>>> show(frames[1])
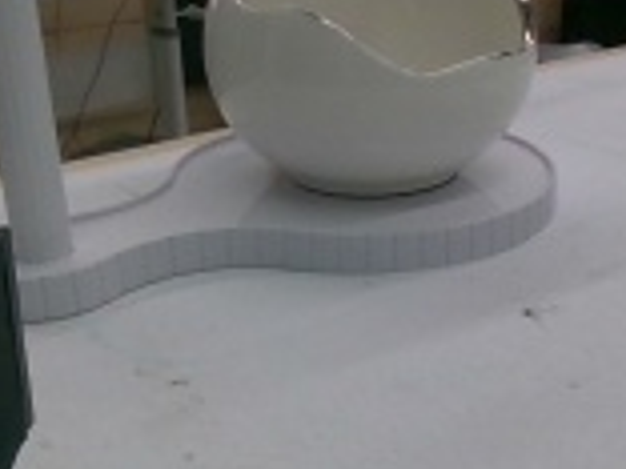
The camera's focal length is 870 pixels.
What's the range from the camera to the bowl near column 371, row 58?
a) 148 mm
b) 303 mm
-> b) 303 mm
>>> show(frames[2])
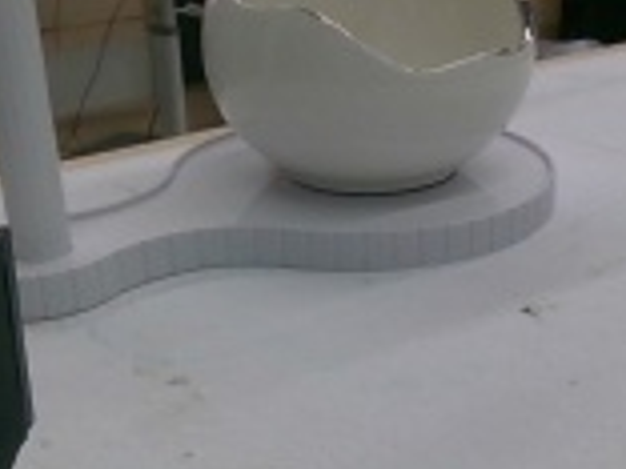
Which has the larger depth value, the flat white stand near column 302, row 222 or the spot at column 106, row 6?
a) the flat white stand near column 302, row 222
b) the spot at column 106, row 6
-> b) the spot at column 106, row 6
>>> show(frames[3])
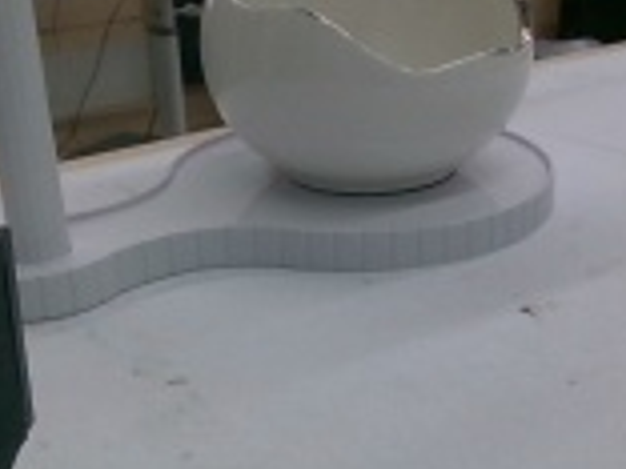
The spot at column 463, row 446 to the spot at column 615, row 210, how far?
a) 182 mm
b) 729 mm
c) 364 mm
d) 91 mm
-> a) 182 mm
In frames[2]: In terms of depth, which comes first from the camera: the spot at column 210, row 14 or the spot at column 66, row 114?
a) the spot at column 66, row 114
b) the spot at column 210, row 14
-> b) the spot at column 210, row 14
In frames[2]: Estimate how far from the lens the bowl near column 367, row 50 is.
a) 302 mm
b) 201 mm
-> a) 302 mm
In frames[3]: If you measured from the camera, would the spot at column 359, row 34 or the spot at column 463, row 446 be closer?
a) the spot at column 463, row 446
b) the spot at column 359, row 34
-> a) the spot at column 463, row 446
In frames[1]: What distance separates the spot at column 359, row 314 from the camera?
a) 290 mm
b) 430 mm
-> a) 290 mm
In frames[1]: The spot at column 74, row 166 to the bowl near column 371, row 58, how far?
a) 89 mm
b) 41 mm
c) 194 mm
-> c) 194 mm
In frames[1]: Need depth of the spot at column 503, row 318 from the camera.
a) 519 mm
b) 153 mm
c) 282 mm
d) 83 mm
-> c) 282 mm
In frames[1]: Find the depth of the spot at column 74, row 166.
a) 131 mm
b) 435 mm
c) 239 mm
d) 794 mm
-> b) 435 mm
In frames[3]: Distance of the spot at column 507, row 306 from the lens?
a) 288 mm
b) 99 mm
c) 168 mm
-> a) 288 mm
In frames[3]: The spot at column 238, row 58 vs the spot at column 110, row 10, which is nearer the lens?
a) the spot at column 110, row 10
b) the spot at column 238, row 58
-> b) the spot at column 238, row 58
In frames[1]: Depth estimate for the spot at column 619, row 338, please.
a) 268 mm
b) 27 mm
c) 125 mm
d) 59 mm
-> a) 268 mm
